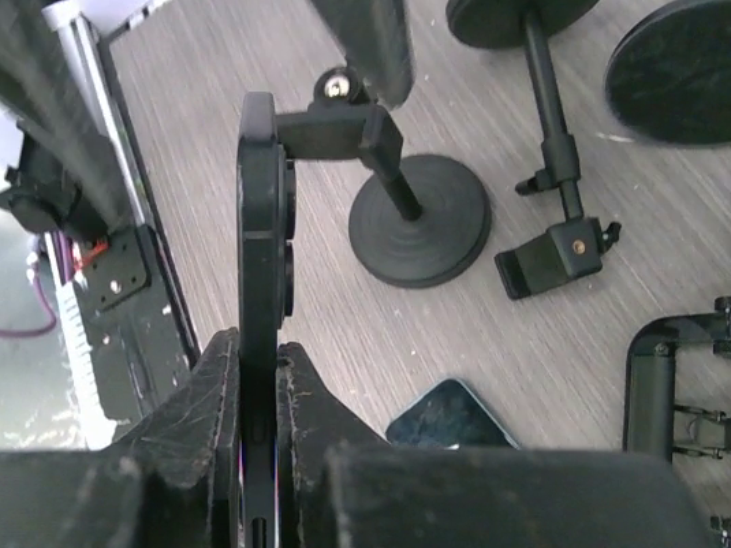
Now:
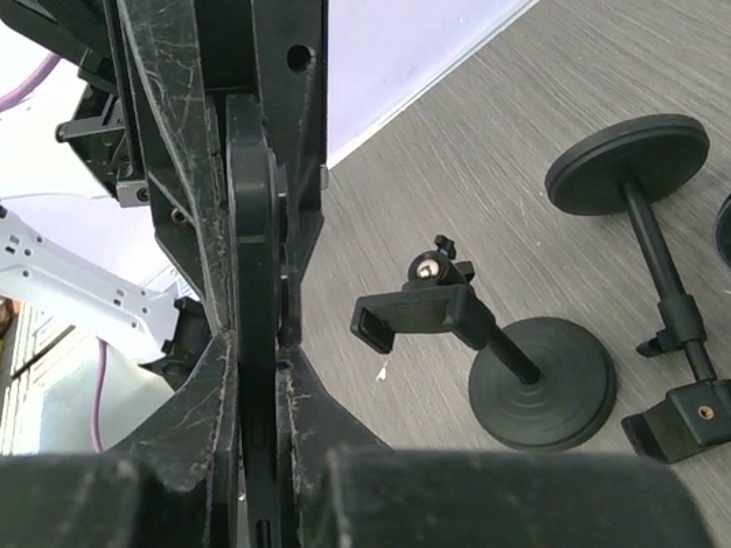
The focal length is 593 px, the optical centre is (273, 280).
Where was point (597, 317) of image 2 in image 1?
[478, 156]
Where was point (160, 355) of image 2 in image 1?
[4, 186]
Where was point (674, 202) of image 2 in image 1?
[562, 41]
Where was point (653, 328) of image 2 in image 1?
[531, 168]
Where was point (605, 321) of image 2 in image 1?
[485, 160]
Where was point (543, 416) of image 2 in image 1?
[421, 252]
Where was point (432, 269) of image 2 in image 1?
[342, 88]
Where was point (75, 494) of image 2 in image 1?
on the gripper
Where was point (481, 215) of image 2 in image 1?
hidden
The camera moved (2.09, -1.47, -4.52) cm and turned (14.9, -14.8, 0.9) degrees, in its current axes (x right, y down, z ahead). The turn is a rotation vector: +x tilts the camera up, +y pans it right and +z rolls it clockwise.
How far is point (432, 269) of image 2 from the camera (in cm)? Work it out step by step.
Same point in image 1: (342, 88)
Lens distortion: small
With the camera's turn undone = (342, 88) rotated by (-14.9, 14.8, -0.9) degrees = (497, 240)
Shift in x = 497 - 432 = 65 px
Pixels from centre = 497 - 273 = 224 px
Depth = (focal length * move right - pixels from centre * move ahead) / shift = (593 * 2.09 - 224 * (-4.52)) / 65 = (1239.37 - (-1012.48)) / 65 = 2251.85 / 65 = 34.6 cm
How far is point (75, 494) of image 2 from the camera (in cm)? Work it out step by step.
Same point in image 1: it moves with the camera, so can't triangulate
Depth ≈ 3.3 cm
